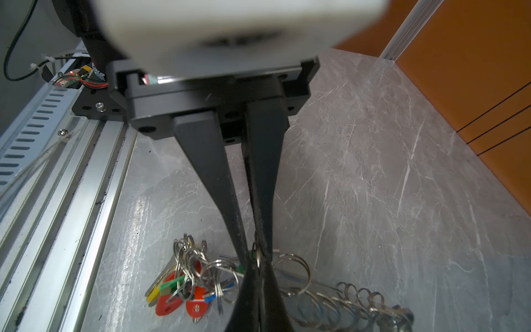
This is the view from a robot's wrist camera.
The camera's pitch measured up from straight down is 36°.
